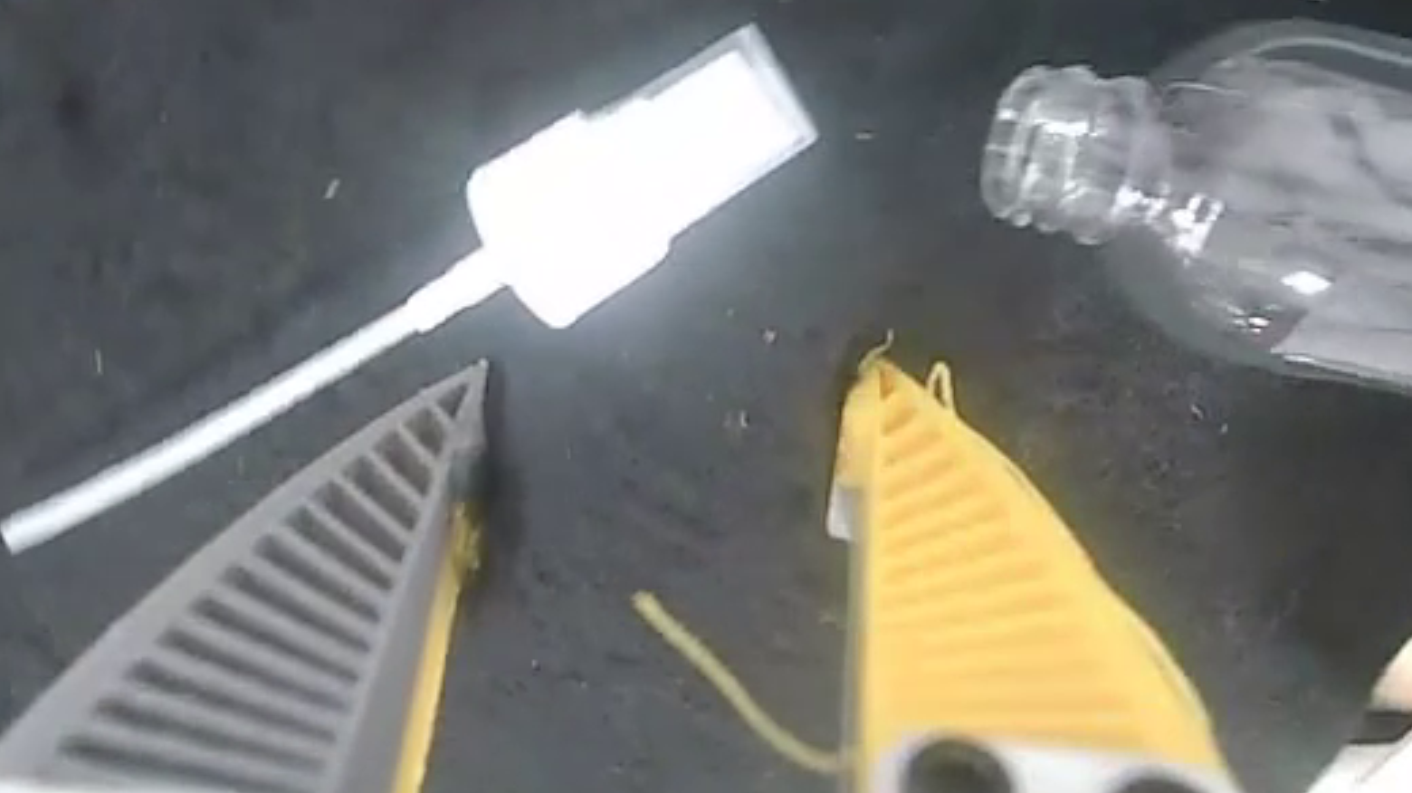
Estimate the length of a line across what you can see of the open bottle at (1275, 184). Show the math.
Actual span ≈ 4.8 cm
Edge pixels: (1241, 361), (1308, 20)
Span in the image = sqrt((1308 - 1241)^2 + (361 - 20)^2) = 348 px
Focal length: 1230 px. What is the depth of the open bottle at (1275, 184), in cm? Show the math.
Distance from the camera = focal length * actual span / span in the image = 1230 * 4.8 / 348 = 17.0 cm
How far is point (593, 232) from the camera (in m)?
0.180
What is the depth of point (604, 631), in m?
0.207
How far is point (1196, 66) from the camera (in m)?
0.163
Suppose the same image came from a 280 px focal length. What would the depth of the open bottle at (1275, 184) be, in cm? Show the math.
Distance from the camera = focal length * actual span / span in the image = 280 * 4.8 / 348 = 3.9 cm
